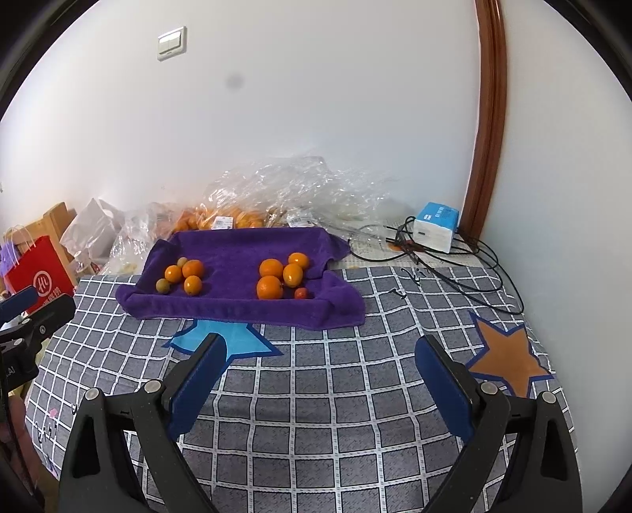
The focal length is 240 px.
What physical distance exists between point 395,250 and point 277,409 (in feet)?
1.236

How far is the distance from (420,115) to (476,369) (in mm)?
545

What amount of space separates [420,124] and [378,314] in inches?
18.29

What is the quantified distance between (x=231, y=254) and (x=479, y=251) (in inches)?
22.47

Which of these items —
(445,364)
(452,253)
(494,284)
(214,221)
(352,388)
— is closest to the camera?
(445,364)

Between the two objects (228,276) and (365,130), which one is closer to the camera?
(228,276)

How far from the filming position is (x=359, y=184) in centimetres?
48.1

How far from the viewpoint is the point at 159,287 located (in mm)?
348

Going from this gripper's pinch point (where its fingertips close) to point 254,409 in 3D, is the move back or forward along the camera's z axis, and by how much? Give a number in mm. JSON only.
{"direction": "forward", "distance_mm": 96}

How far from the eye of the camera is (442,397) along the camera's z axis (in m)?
0.077

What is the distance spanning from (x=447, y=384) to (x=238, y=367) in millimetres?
259

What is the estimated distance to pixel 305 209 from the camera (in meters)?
0.510

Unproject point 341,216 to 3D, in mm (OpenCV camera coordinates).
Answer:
(45, -114, 523)

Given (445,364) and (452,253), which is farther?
(452,253)

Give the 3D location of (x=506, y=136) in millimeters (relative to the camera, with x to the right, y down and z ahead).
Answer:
(451, -321, 396)

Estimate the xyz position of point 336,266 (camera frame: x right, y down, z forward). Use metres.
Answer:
(0.029, -0.004, 0.443)

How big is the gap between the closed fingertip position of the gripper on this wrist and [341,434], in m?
0.153

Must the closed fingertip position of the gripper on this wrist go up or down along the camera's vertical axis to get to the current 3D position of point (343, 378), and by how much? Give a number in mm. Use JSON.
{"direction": "down", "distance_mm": 91}

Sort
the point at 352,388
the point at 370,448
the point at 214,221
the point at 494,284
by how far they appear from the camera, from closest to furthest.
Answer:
the point at 370,448, the point at 352,388, the point at 494,284, the point at 214,221

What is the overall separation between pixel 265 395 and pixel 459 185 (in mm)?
659

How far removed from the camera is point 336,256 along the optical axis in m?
0.456

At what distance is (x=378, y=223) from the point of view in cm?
53.4

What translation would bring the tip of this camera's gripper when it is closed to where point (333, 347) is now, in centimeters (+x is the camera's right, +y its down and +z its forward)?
(1.5, 6.4, 17.1)

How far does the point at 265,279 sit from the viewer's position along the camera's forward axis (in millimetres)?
342

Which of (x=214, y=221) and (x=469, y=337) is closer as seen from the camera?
(x=469, y=337)

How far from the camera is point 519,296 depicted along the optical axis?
0.397m

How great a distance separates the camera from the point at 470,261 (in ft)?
1.523
